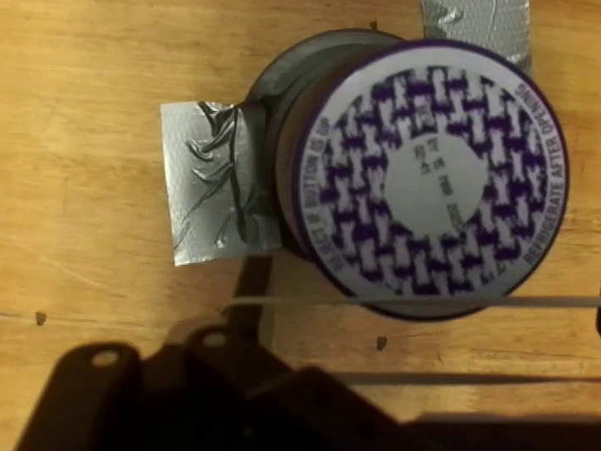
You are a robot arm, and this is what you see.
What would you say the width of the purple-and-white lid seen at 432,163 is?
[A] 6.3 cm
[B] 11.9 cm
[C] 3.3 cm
A
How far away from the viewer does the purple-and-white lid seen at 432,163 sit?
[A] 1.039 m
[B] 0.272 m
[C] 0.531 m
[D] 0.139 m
D
